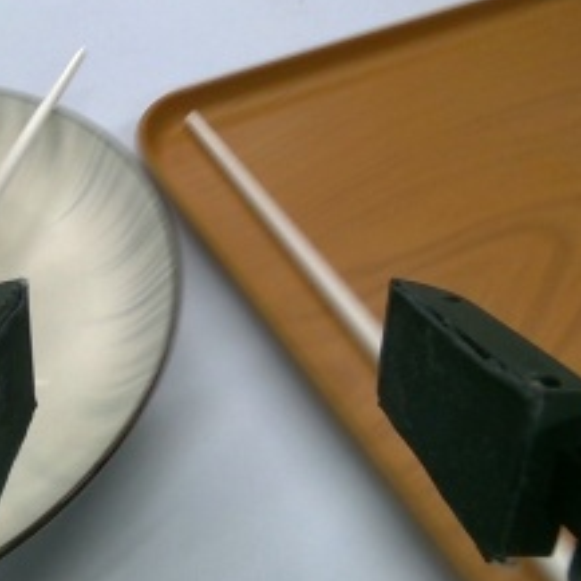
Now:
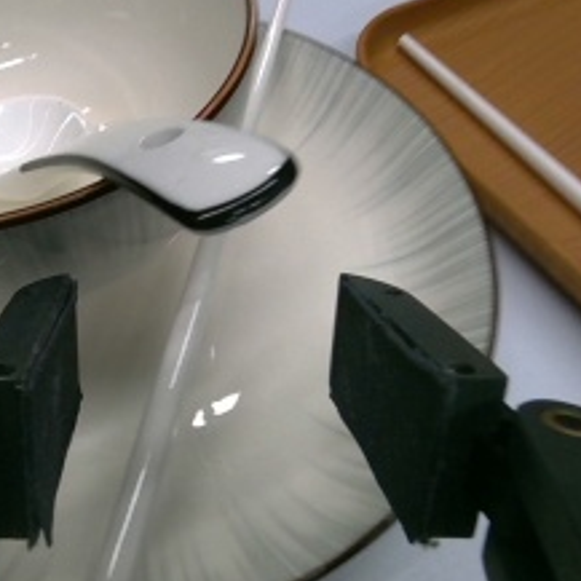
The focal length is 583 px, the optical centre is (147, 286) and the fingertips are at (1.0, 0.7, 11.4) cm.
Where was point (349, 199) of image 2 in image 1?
[100, 259]
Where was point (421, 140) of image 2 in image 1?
[151, 206]
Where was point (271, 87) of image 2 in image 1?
[44, 159]
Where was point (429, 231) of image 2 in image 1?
[146, 288]
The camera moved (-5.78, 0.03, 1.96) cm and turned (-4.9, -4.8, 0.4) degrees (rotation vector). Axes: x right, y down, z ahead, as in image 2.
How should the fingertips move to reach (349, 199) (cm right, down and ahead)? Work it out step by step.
Same point in image 1: (100, 259)
Lens distortion: small
With the camera's turn undone = (100, 259) rotated by (4.9, 4.8, -0.4) degrees = (148, 209)
Parallax in x = 148 - 349 = -201 px
Pixels from centre = 148 - 147 = 1 px
Depth = (focal length × move right - pixels from centre × move ahead) / parallax = (583 × (-5.78) - 1 × 1.96) / (-201) = (-3369.74 - 1.96) / (-201) = -3371.7 / (-201) = 16.8 cm
Right of the camera = (x - centre x) × depth / focal length = (349 - 147) × 16.8 / 583 = 5.8 cm
Down from the camera = (y - centre y) × depth / focal length = (199 - 286) × 16.8 / 583 = -2.5 cm
From the fingertips = (right, down, depth) - fingertips = (5.8, -2.5, 16.8) - (1.0, 0.7, 11.4) = (4.8, -3.2, 5.4) cm
Would the fingertips close on that exact spot? no
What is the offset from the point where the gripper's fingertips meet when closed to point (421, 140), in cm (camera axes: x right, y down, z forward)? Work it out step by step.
Same point in image 1: (151, 206)
Lens distortion: small
With the camera's turn undone = (151, 206) rotated by (4.9, 4.8, -0.4) degrees = (200, 154)
Parallax in x = 200 - 421 = -221 px
Pixels from centre = 200 - 147 = 53 px
Depth = (focal length × move right - pixels from centre × move ahead) / parallax = (583 × (-5.78) - 53 × 1.96) / (-221) = (-3369.74 - 103.88) / (-221) = -3473.62 / (-221) = 15.7 cm
Right of the camera = (x - centre x) × depth / focal length = (421 - 147) × 15.7 / 583 = 7.4 cm
Down from the camera = (y - centre y) × depth / focal length = (140 - 286) × 15.7 / 583 = -3.9 cm
From the fingertips = (right, down, depth) - fingertips = (7.4, -3.9, 15.7) - (1.0, 0.7, 11.4) = (6.4, -4.6, 4.3) cm
Would the fingertips close on that exact spot? no
